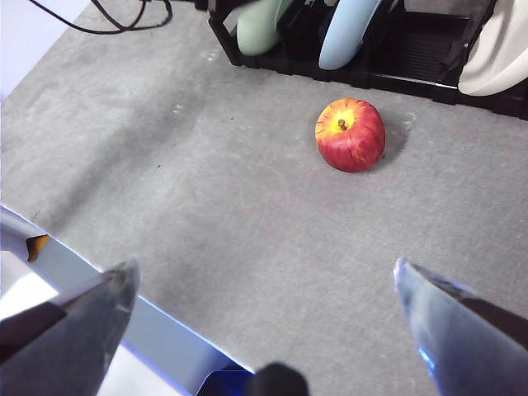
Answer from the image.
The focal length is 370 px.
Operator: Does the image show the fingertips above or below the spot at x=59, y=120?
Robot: Below
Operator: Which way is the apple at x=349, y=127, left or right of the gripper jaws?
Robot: Right
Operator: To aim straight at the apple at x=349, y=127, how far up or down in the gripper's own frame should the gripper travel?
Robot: 4 mm up
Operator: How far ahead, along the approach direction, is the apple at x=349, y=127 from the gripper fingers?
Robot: 247 mm
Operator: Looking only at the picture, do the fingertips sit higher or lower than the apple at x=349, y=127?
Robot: Lower
